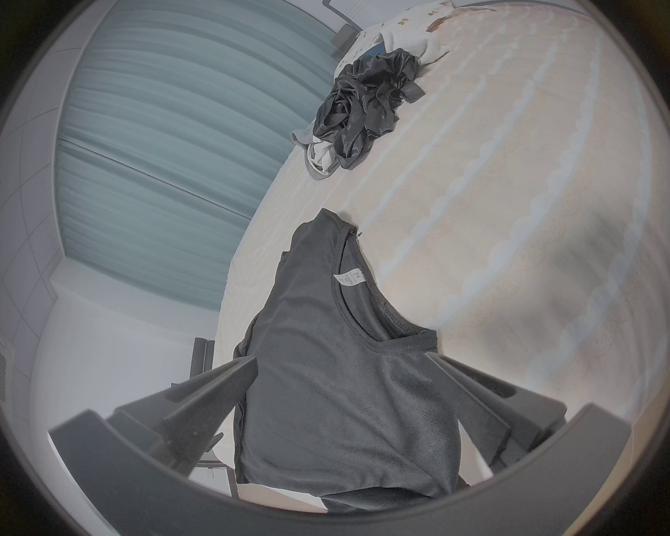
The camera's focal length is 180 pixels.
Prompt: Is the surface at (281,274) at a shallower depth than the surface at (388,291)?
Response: no

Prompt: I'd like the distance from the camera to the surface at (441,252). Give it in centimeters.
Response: 14.8

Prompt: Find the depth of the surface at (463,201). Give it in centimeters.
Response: 14.2

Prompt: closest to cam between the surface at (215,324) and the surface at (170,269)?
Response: surface at (170,269)

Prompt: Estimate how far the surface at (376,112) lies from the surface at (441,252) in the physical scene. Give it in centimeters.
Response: 29.9

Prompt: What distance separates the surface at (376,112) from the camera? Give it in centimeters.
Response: 26.7

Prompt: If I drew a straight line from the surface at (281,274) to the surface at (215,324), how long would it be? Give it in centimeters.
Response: 261.9

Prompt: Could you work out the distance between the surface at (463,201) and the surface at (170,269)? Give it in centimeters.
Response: 260.0

